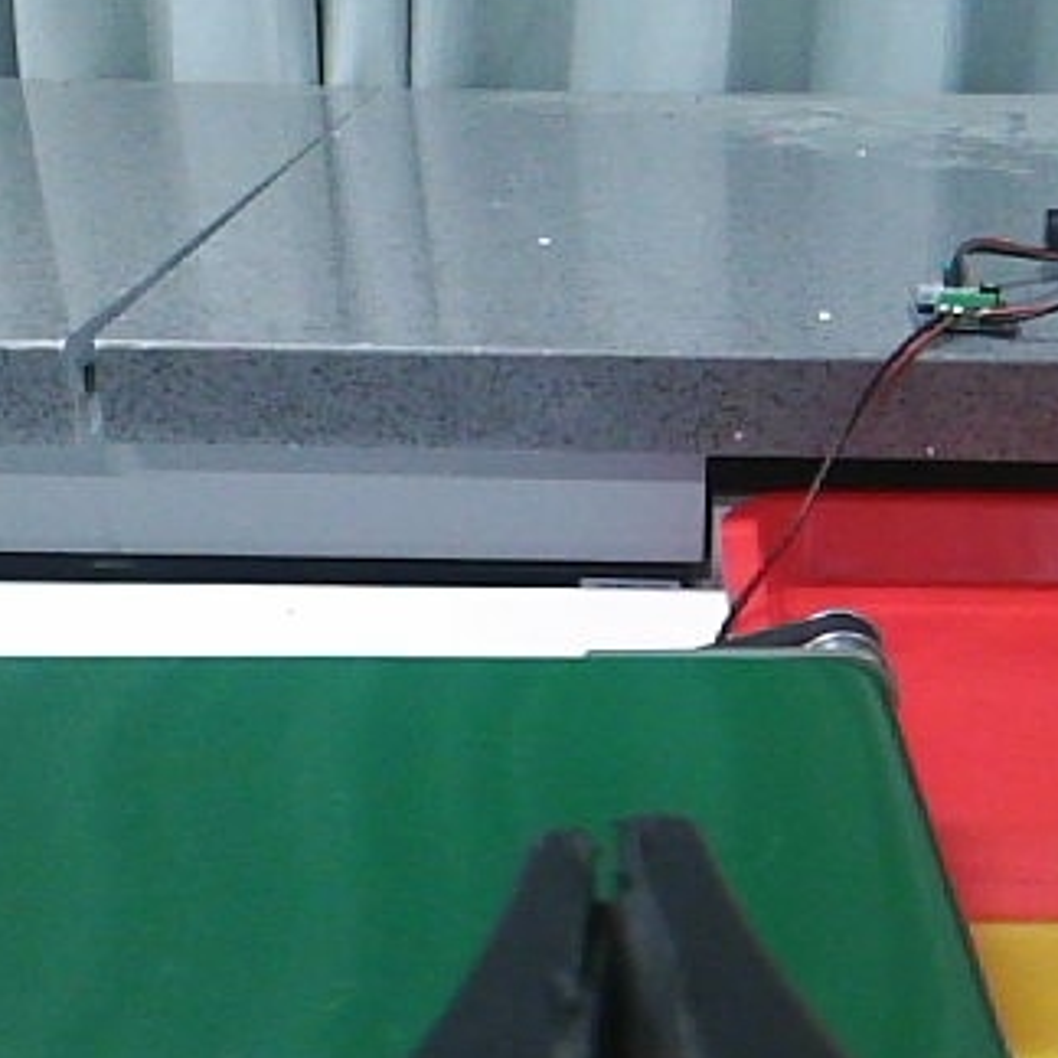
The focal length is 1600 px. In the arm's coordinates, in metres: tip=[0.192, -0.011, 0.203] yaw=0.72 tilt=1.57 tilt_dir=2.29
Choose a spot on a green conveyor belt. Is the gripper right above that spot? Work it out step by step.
Green conveyor belt: pixel (197, 860)
Where the gripper would land: below the image
Gap right in the image ≈ -0.093 m
Gap up in the image ≈ 0.185 m
Image right, in the arm's axes = (cos(yaw), sin(yaw)) = (cos(0.72), sin(0.72)) = (0.752, 0.659)
Image up, in the arm's axes = (-sin(yaw), cos(yaw)) = (-0.659, 0.752)
Move = gap right × image right + gap up × image up = -0.093 × (0.752, 0.659) + 0.185 × (-0.659, 0.752) = (-0.192, 0.078) m
Goal = tip + move = (0.192, -0.011) + (-0.192, 0.078) = (0.000, 0.067) m
Distance to move = √((-0.192)² + 0.078²) = 0.207 m
Lined up (within 0.02 m)? 0.207 ≥ 0.02, so no
